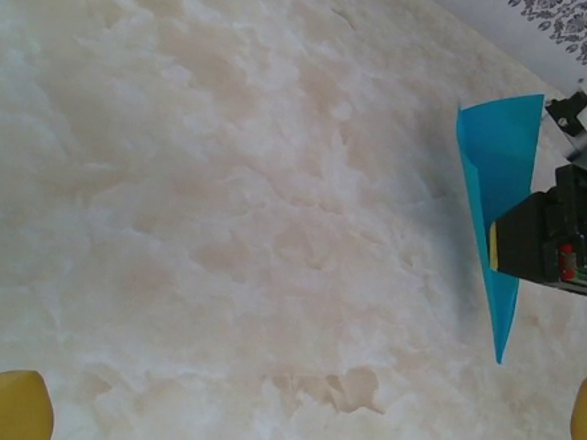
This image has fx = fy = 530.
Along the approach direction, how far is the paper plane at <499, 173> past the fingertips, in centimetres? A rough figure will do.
30
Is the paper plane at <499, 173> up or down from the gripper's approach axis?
down
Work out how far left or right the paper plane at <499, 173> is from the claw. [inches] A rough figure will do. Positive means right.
6
